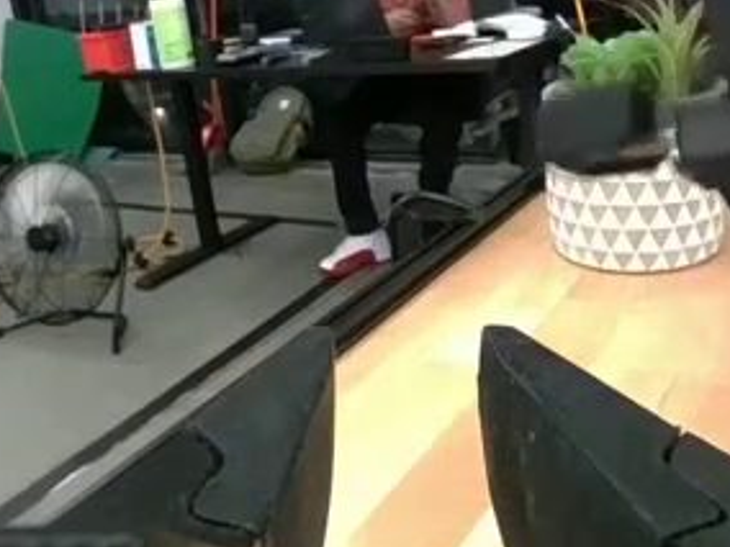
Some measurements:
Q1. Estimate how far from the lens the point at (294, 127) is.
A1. It's 346.8 centimeters away.

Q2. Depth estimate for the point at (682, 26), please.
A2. Maybe 57.6 centimeters.

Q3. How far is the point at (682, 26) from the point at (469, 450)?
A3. Roughly 34.0 centimeters.

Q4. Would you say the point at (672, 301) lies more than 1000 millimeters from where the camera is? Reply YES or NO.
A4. NO

